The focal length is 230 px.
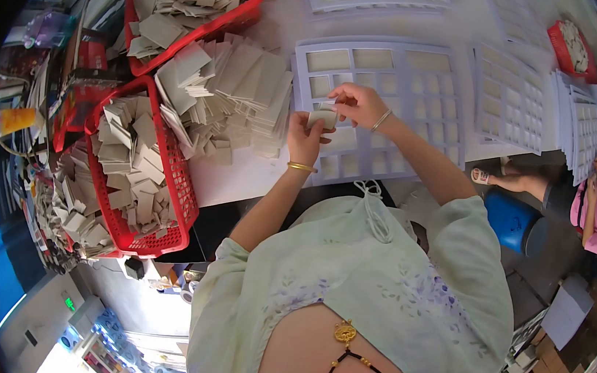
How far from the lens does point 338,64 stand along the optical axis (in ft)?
1.548

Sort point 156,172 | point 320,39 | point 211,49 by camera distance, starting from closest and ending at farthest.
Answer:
point 211,49 < point 320,39 < point 156,172

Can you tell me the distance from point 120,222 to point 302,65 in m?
0.747

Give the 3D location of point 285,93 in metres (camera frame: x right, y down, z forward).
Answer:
(-0.036, -0.234, 0.536)

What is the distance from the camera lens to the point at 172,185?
49.7cm

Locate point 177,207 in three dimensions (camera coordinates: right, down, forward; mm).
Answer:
(-298, 49, 496)

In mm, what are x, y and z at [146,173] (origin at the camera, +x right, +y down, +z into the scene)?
(-443, -42, 547)

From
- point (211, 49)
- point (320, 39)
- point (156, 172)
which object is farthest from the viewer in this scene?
point (156, 172)

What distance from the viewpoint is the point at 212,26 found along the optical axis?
0.373 meters

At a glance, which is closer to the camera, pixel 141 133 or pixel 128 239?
pixel 141 133

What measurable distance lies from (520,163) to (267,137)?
5.599ft

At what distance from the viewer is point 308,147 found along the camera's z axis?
415mm

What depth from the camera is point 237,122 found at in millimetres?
584

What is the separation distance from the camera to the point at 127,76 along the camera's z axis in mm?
418

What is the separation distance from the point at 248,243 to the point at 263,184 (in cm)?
26.5

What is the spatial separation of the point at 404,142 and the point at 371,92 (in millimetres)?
109

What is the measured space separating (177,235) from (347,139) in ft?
1.745

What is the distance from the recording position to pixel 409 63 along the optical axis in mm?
452

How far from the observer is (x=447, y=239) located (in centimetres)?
27.2

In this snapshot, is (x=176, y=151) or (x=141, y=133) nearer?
(x=141, y=133)

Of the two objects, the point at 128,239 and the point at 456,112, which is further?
the point at 128,239

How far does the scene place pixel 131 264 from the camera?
110.7cm

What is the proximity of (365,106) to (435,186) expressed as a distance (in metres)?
0.190
